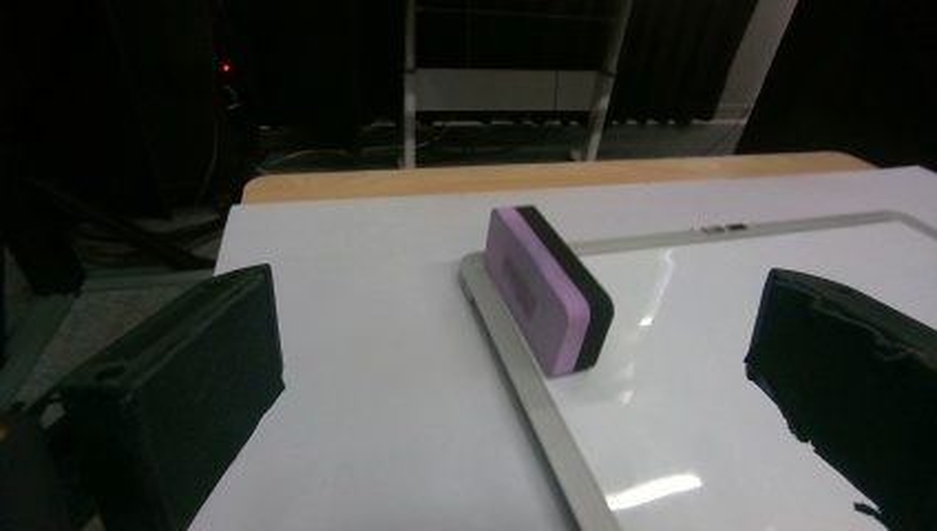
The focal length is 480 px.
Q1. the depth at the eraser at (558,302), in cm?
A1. approximately 24.2 cm

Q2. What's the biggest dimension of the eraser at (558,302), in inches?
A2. approximately 4.2 in

